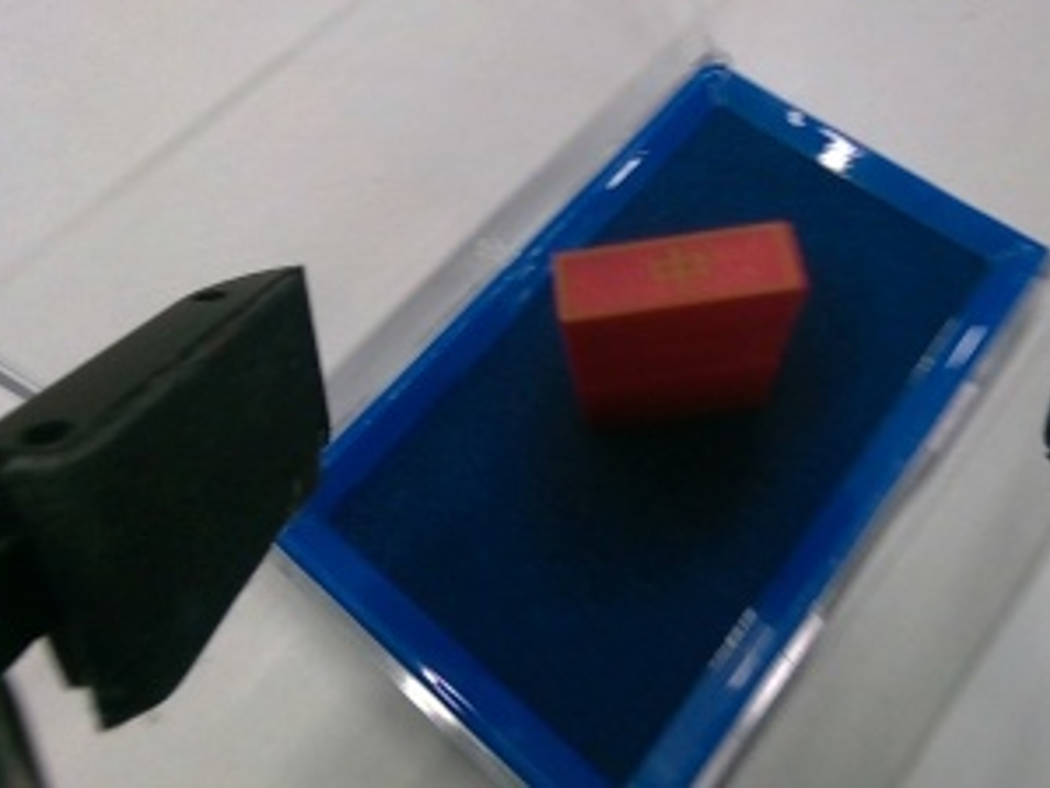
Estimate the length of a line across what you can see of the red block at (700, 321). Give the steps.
Real span ≈ 3.3 cm
Edge pixels: (564, 342), (799, 307)
Apparent span = √((799 − 564)² + (342 − 307)²) = 238 px
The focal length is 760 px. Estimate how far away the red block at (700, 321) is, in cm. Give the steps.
Distance = focal length × real span / apparent span = 760 × 3.3 / 238 = 10.5 cm
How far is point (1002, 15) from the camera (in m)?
0.194
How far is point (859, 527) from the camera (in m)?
0.127
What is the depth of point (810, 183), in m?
0.157
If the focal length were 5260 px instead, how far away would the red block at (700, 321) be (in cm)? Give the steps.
Distance = focal length × real span / apparent span = 5260 × 3.3 / 238 = 72.9 cm
